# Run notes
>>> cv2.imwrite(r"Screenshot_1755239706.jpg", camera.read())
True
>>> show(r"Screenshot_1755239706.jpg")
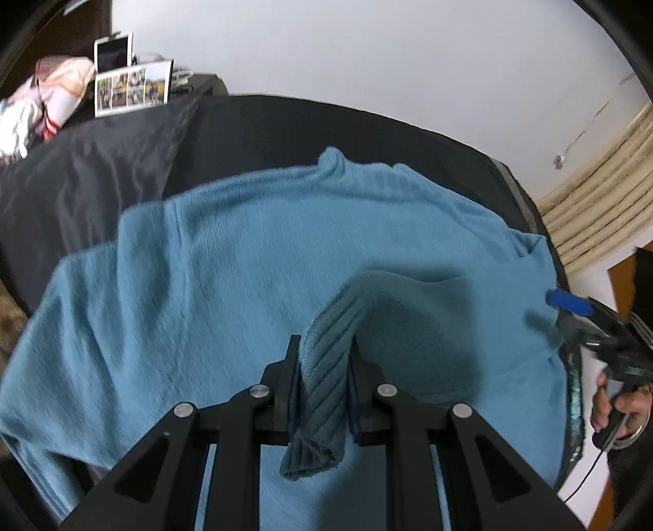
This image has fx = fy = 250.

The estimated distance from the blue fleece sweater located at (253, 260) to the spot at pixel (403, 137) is 11.1 in.
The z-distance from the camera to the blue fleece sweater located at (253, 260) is 6.3 in.
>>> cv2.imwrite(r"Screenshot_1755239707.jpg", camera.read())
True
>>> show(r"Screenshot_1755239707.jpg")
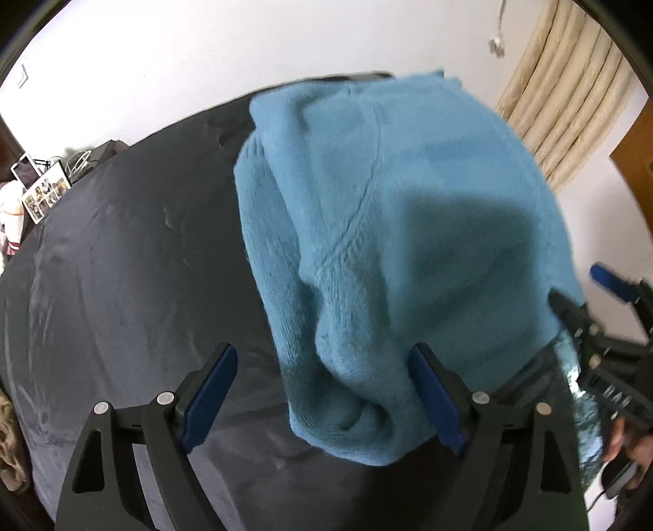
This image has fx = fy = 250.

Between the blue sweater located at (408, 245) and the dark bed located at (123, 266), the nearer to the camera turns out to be the blue sweater.
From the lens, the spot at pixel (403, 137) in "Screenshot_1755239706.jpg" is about 11.8 in away.
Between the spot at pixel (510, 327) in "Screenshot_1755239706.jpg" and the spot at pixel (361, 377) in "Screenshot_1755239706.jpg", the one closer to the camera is the spot at pixel (361, 377) in "Screenshot_1755239706.jpg".
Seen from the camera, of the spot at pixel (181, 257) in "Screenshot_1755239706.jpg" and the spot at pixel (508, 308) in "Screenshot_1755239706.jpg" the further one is the spot at pixel (508, 308) in "Screenshot_1755239706.jpg".
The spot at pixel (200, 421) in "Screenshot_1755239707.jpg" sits 2.6 in from the camera.
